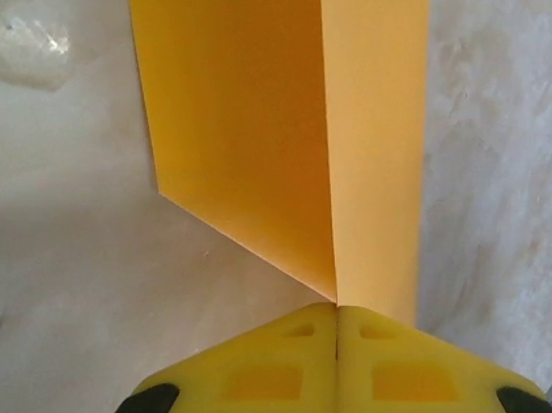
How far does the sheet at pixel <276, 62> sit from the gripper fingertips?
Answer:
around 2.0 in
